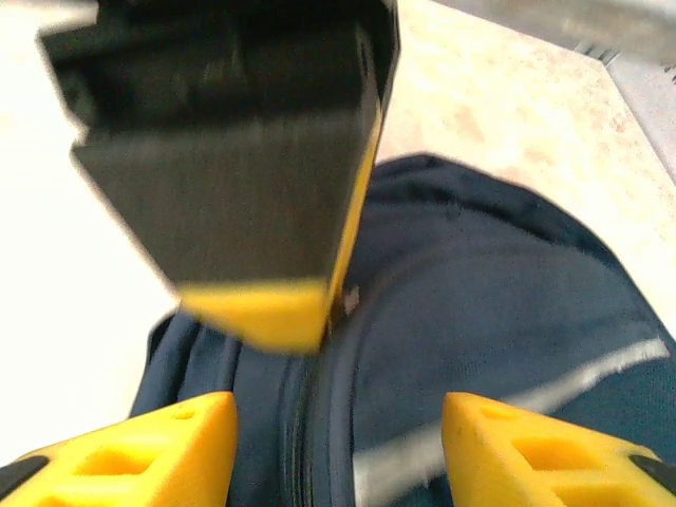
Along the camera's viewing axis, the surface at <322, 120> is 0.067 meters out.
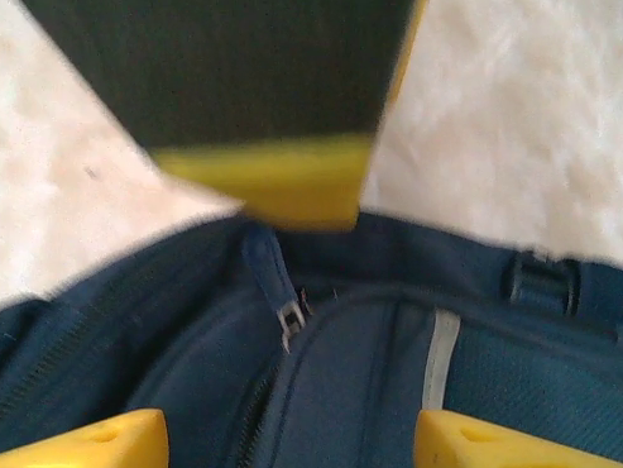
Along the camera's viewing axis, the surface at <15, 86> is 0.216 meters out.
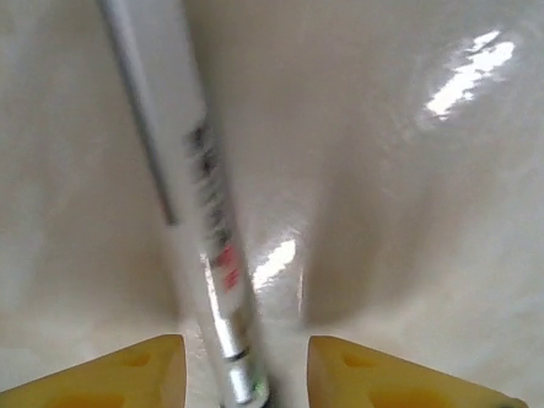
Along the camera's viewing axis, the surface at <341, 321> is 0.100 meters out.
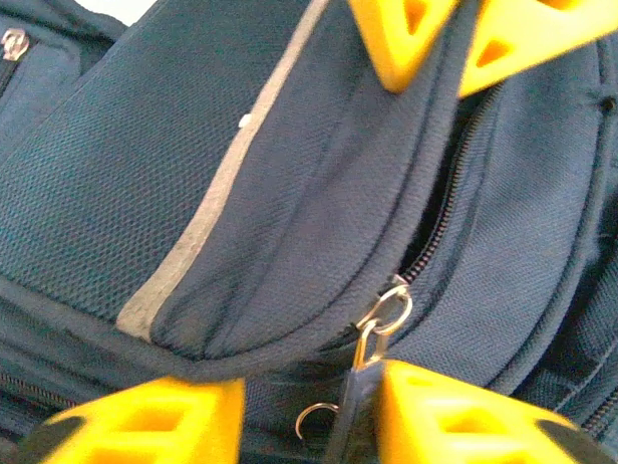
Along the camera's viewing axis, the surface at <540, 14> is 0.069 meters out.
